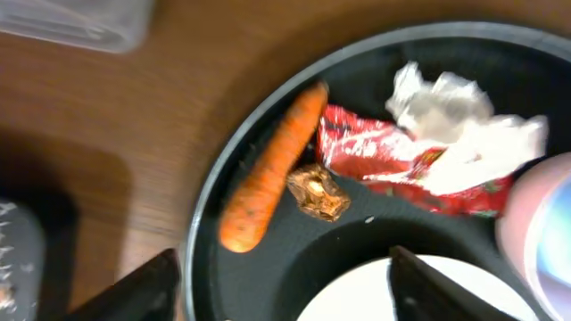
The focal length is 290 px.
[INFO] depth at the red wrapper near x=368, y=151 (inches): 8
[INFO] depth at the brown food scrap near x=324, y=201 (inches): 8
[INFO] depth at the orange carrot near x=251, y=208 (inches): 7
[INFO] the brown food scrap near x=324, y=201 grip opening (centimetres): 3
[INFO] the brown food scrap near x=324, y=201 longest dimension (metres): 0.04
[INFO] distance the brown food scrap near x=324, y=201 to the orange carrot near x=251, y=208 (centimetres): 5
